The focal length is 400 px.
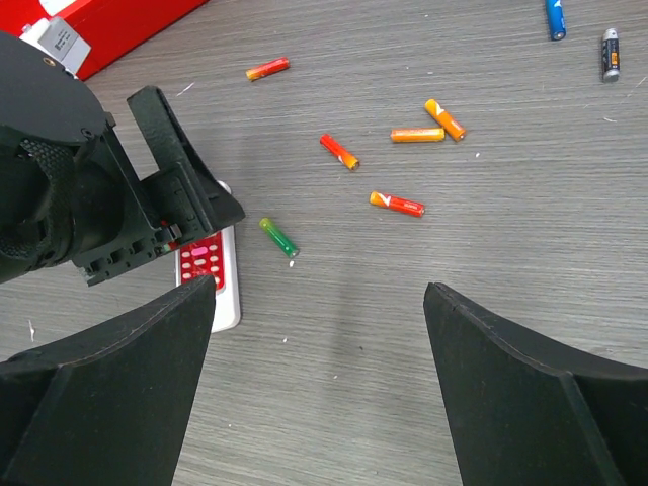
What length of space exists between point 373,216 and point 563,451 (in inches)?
10.26

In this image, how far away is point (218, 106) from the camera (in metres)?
0.403

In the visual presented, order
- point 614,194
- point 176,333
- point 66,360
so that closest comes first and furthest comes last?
point 66,360, point 176,333, point 614,194

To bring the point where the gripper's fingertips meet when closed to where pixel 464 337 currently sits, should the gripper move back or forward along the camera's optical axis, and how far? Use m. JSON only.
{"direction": "back", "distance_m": 0.041}

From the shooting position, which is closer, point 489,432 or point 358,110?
point 489,432

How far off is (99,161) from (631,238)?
34.0 cm

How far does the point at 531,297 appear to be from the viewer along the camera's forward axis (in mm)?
271

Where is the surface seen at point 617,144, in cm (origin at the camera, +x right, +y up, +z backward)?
(21.0, 7.1, -28.3)

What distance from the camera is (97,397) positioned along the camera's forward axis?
0.075 metres

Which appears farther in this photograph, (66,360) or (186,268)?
(186,268)

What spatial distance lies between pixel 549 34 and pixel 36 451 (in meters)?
0.403

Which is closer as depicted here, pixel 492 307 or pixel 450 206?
pixel 492 307

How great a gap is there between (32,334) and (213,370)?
208mm

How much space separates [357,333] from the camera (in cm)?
29.7

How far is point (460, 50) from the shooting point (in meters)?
0.342

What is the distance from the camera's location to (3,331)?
1.308ft

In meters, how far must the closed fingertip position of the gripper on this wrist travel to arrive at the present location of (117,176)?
0.154

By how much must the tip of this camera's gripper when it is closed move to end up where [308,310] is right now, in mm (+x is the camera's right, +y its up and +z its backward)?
(-11, -35, -164)

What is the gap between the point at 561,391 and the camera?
6.5 cm

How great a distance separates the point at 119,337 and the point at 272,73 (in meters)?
0.361

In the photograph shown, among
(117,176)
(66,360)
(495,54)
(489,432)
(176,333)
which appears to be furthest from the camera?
(495,54)

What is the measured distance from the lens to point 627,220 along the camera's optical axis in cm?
26.7

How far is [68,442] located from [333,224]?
27.1 centimetres

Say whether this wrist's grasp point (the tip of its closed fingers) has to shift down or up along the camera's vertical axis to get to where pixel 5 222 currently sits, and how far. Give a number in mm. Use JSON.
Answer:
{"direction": "up", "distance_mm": 26}

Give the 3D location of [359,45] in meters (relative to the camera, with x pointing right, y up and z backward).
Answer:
(0.033, 0.188, -0.375)

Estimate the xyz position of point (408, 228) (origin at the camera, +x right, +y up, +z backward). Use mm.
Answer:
(65, 11, -310)

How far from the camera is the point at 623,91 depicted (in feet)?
0.961
